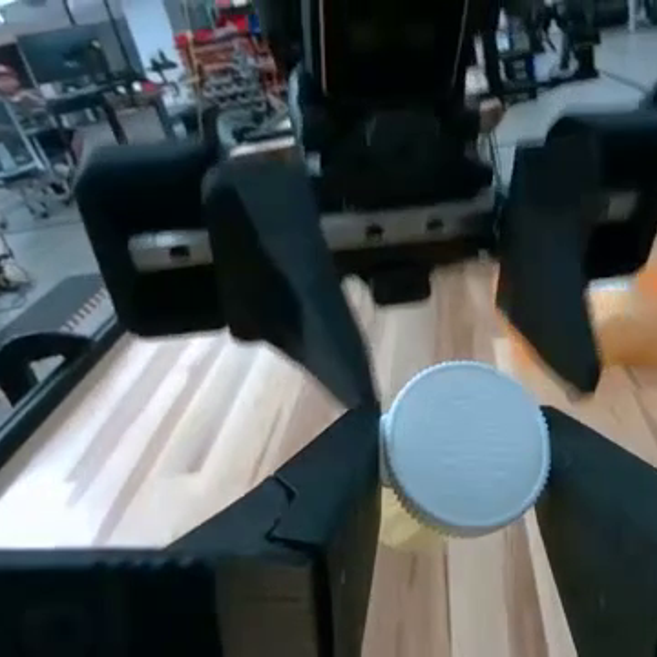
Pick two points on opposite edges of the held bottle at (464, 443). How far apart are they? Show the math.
True span ~ 2.7 cm
Edge pixels: (464, 362), (464, 537)
Span in pixels = 537 - 362 = 175 px
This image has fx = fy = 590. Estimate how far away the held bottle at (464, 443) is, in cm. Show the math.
Depth = focal length * true span / span in pixels = 590 * 2.7 / 175 = 9.1 cm
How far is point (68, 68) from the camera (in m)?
4.621
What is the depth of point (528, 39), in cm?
202.8
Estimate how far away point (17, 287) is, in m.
3.768
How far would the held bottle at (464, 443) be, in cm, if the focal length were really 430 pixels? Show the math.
Depth = focal length * true span / span in pixels = 430 * 2.7 / 175 = 6.6 cm
